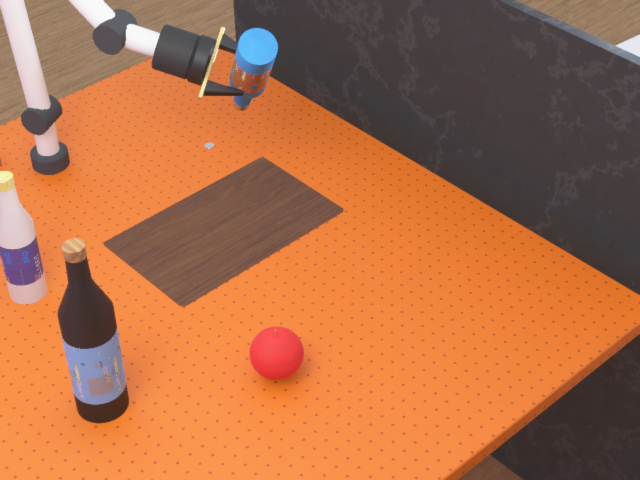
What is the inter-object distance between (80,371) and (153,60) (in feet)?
1.705

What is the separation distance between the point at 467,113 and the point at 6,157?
2.795 feet

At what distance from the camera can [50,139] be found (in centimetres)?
215.1

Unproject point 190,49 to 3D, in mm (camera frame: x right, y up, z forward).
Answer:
(-202, 297, 1879)

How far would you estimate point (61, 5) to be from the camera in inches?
165.55

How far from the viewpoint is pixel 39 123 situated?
211.1 centimetres

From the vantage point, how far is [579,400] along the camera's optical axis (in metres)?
2.317

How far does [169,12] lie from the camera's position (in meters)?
4.158

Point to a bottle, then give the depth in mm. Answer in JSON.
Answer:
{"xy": [252, 65], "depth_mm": 1812}

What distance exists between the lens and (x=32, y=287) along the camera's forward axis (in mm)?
1903

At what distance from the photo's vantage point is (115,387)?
169.6cm

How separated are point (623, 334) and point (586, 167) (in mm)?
318

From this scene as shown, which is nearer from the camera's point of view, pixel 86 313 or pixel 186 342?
pixel 86 313

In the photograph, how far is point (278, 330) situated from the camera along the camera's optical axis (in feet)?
5.781

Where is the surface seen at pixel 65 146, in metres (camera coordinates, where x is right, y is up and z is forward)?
(-0.463, 0.170, 2.193)

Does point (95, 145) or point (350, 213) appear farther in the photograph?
point (95, 145)

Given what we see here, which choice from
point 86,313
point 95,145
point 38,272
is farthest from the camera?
point 95,145

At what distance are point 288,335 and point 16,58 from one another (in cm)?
71.2
